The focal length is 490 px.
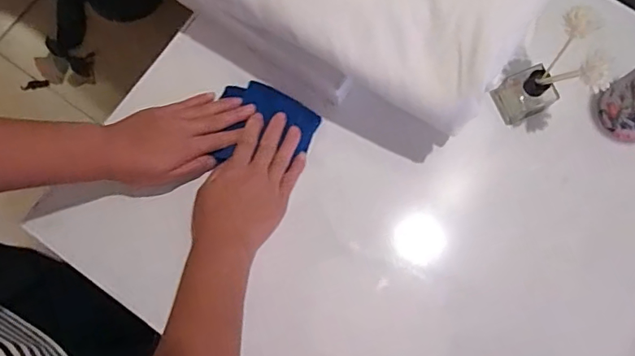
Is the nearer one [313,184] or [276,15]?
[276,15]

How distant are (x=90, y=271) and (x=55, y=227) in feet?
0.195

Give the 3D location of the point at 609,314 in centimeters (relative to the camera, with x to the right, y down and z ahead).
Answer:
(29.4, 13.8, 48.4)

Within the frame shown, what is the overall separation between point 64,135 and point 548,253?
479mm

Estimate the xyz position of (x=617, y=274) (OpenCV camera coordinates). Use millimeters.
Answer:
(310, 100, 496)

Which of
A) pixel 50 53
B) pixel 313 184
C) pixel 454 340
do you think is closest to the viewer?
pixel 454 340

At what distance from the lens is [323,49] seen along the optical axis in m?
0.428

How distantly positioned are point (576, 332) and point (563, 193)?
144mm

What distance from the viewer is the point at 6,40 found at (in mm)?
1290

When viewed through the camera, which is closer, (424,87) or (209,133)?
(424,87)

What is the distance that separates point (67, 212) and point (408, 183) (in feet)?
1.192

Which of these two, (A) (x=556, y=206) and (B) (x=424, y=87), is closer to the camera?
(B) (x=424, y=87)

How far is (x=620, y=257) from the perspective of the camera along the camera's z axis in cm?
49.9

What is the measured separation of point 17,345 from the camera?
38.6cm

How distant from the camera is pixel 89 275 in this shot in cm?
52.0

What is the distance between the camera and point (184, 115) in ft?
1.685

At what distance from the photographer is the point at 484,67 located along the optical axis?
16.34 inches

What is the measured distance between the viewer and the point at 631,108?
0.478 meters

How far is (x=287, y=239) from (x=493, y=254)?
22.0cm

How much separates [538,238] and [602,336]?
0.110 metres

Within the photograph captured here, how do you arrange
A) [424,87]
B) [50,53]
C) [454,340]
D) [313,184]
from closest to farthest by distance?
[424,87] → [454,340] → [313,184] → [50,53]

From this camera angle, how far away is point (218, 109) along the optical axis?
1.728 feet

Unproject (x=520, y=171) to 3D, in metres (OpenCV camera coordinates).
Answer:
(0.223, -0.007, 0.528)
